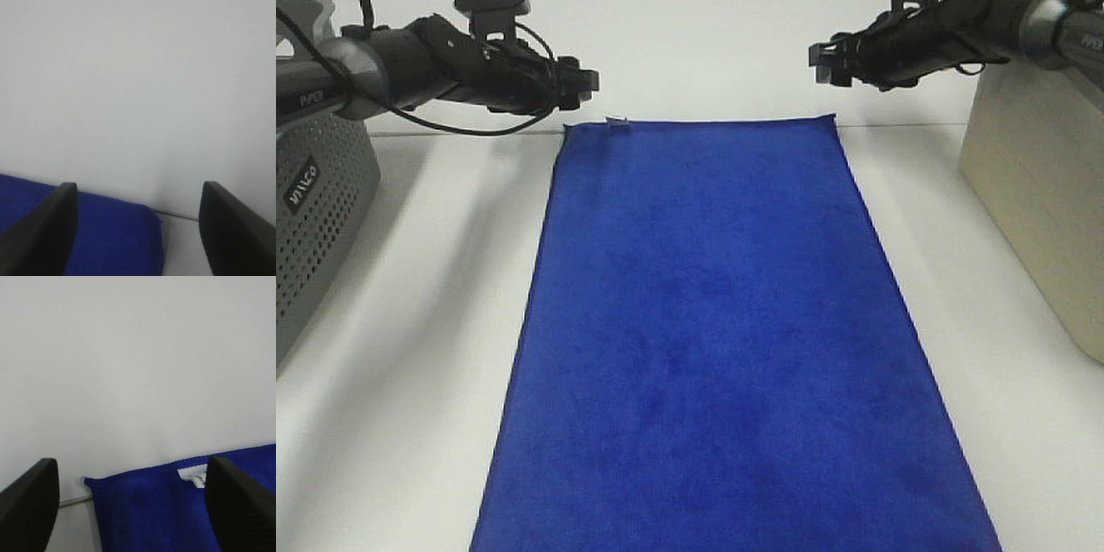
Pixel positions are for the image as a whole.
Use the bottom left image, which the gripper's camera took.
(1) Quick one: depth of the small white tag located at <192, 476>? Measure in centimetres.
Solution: 20.9 cm or so.
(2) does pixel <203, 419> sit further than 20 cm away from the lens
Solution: Yep.
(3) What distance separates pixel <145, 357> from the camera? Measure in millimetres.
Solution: About 265 mm.
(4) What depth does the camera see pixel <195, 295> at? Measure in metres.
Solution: The camera is 0.332 m from pixel <195, 295>.
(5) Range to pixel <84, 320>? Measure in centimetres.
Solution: 27.2 cm.
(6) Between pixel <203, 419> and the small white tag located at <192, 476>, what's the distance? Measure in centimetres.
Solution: Just about 5.3 cm.
